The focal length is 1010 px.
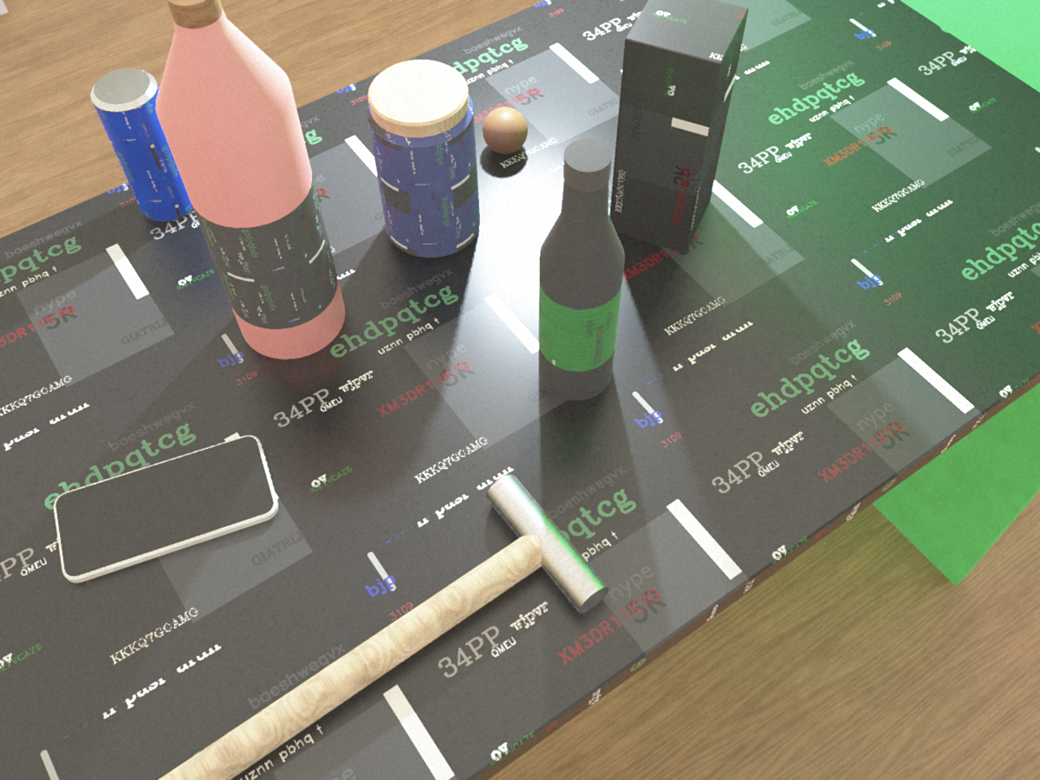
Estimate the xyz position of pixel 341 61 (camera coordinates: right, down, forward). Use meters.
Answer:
(-0.399, -0.733, 2.254)

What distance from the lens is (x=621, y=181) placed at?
85.6 cm

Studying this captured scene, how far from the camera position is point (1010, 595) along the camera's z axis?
1526mm

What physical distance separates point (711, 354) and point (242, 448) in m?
0.381

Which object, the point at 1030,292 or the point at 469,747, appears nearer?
the point at 469,747

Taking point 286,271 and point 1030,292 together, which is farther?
point 1030,292

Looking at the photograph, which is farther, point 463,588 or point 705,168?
point 705,168

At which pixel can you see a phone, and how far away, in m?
(163, 508), 0.746 m

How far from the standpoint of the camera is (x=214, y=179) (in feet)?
2.191

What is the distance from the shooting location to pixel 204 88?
625 millimetres

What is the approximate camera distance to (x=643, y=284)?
2.865 feet

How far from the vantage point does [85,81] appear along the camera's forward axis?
2.225m

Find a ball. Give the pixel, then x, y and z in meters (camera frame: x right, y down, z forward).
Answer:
(504,130), at (-0.014, -0.239, 0.933)

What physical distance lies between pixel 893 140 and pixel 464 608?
623mm

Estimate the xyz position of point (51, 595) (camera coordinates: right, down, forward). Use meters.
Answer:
(-0.332, 0.146, 0.717)

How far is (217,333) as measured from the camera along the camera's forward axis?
0.848 meters

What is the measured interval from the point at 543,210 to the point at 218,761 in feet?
1.759

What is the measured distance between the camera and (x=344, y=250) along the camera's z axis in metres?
0.899

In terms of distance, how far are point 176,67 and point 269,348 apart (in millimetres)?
259
